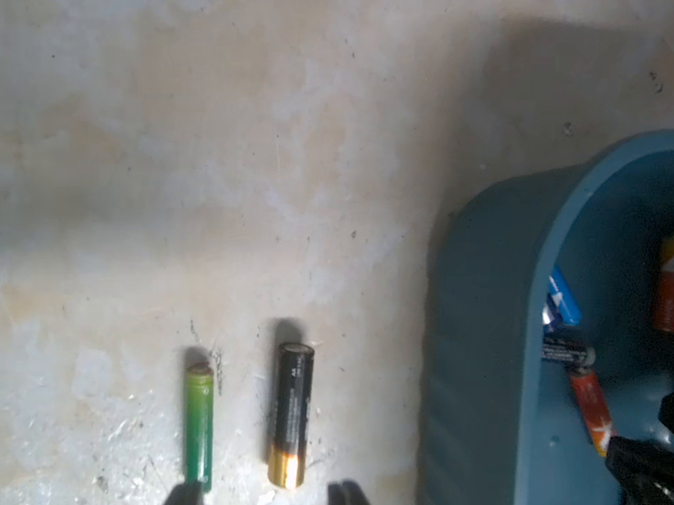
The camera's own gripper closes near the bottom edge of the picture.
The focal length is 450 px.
**gripper axis vs the dark battery at (286, 463): inside 3 centimetres? True or false?**
False

**Straight-line distance, gripper fingertips to the green battery at (200, 373)?**
7.1 centimetres

